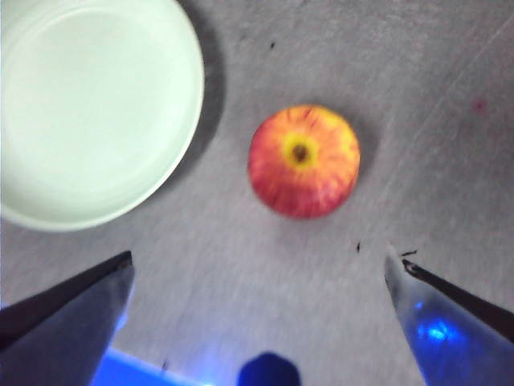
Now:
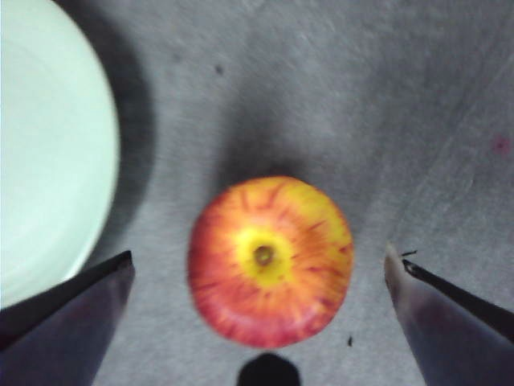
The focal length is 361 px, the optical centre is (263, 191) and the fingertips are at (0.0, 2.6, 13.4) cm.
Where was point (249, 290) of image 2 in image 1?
[288, 172]
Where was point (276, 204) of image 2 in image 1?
[309, 117]
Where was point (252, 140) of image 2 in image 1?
[294, 95]
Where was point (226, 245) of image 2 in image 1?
[275, 143]
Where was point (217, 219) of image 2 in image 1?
[270, 127]
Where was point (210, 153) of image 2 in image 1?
[263, 104]
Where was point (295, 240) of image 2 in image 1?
[320, 139]
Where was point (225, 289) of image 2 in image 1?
[273, 170]
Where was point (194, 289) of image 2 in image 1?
[252, 172]
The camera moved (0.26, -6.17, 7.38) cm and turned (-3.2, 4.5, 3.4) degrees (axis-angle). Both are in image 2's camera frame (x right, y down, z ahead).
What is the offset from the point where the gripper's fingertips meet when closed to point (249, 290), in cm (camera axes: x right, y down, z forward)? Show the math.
Same point in image 1: (288, 172)
Lens distortion: small
Without the rotation = (288, 172) rotated by (3.2, -4.5, -3.4) degrees = (258, 151)
Parallax in y = 151 - 290 = -139 px
Pixels from centre = 151 - 191 = -40 px
Depth = (focal length * move down - pixels from centre * move ahead) / parallax = (361 * (-6.17) - (-40) * 7.38) / (-139) = (-2227.37 - (-295.2)) / (-139) = -1932.17 / (-139) = 13.9 cm
Right of the camera = (x - centre x) * depth / focal length = (249 - 263) * 13.9 / 361 = -0.5 cm
Down from the camera = (y - centre y) * depth / focal length = (290 - 191) * 13.9 / 361 = 3.8 cm
Offset = (right, down, depth) - fingertips = (-0.5, 3.8, 13.9) - (0.0, 2.6, 13.4) = (-0.5, 1.2, 0.5) cm
If I closed now, would that point be between the fingertips? maybe
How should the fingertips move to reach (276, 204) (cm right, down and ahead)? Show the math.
Same point in image 1: (309, 117)
Lens distortion: small
Without the rotation = (309, 117) rotated by (3.2, -4.5, -3.4) degrees = (276, 94)
Parallax in y = 94 - 204 = -110 px
Pixels from centre = 94 - 191 = -97 px
Depth = (focal length * move down - pixels from centre * move ahead) / parallax = (361 * (-6.17) - (-97) * 7.38) / (-110) = (-2227.37 - (-715.86)) / (-110) = -1511.51 / (-110) = 13.7 cm
Right of the camera = (x - centre x) * depth / focal length = (276 - 263) * 13.7 / 361 = 0.5 cm
Down from the camera = (y - centre y) * depth / focal length = (204 - 191) * 13.7 / 361 = 0.5 cm
Offset = (right, down, depth) - fingertips = (0.5, 0.5, 13.7) - (0.0, 2.6, 13.4) = (0.5, -2.1, 0.3) cm
If I closed now, would that point be between the fingertips? no
